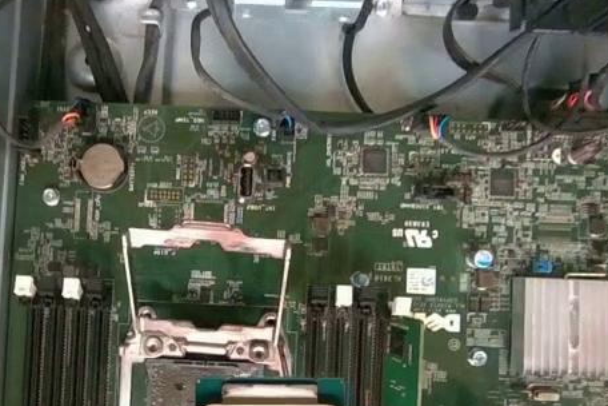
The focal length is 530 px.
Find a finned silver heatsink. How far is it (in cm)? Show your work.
Position in the image: (570, 325)
Endpoints: (567, 375), (570, 279)
Span in pixels = sqrt((570 - 567)^2 + (375 - 279)^2) = 96 px
Real span ≈ 4.1 cm
Depth = focal length * real span / span in pixels = 530 * 4.1 / 96 = 22.6 cm
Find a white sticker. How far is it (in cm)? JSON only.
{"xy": [419, 278], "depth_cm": 23.7}
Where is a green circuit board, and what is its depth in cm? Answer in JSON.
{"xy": [380, 211], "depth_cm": 23.8}
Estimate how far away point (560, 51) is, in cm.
24.3
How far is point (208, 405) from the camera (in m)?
0.157
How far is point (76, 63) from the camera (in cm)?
25.9
